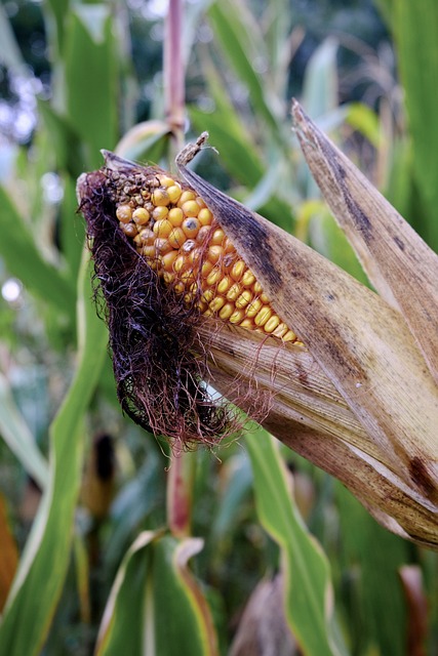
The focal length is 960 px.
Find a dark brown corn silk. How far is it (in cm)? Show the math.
Location: (148, 318)
Endpoints: (98, 170), (189, 443)
Size in pixels = sqrt((189 - 98)^2 + (443 - 170)^2) = 288 px
Actual size ≈ 11.6 cm
Depth = focal length * actual size / size in pixels = 960 * 11.6 / 288 = 38.7 cm
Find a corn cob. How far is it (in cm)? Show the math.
Location: (191, 250)
Endpoints: (113, 170), (283, 340)
Size in pixels = sqrt((283 - 113)^2 + (340 - 170)^2) = 240 px
Actual size ≈ 9.5 cm
Depth = focal length * actual size / size in pixels = 960 * 9.5 / 240 = 38.0 cm
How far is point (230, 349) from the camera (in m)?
0.384
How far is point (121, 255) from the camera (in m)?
0.384
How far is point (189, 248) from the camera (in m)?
0.374
